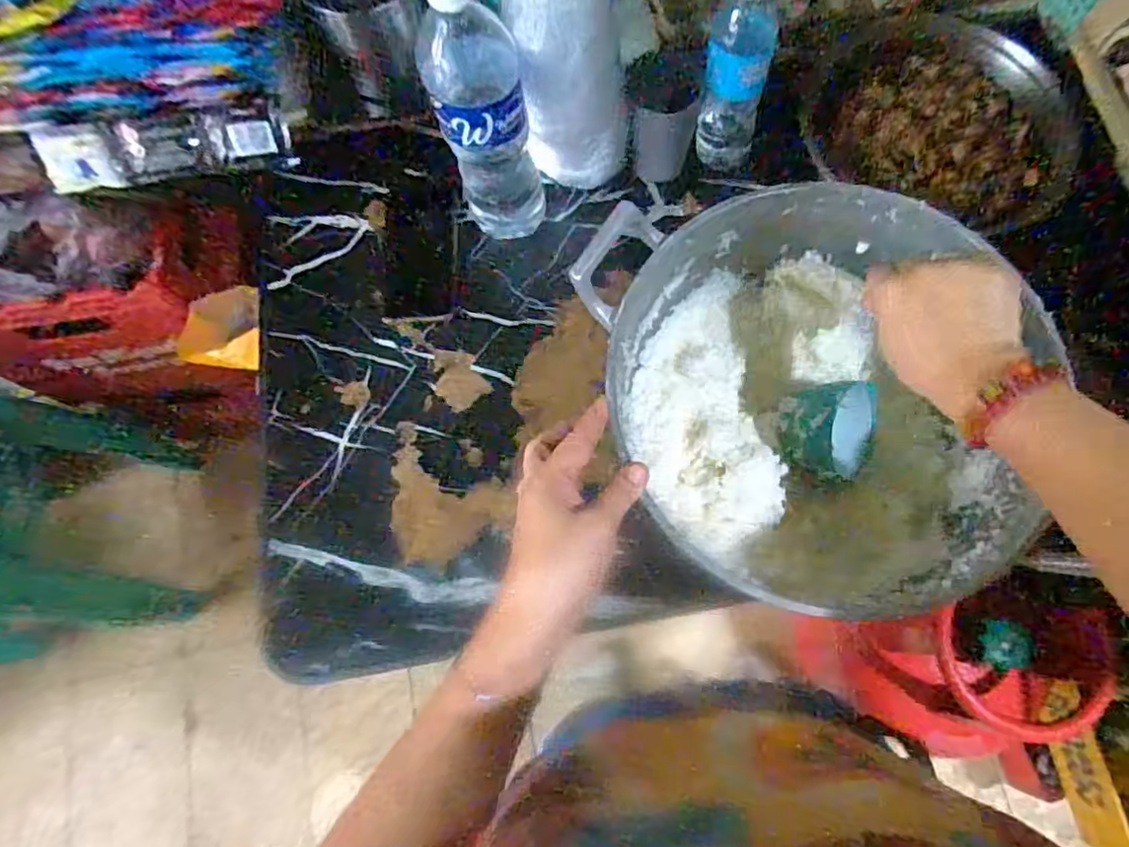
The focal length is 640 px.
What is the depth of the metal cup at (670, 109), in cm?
67.4
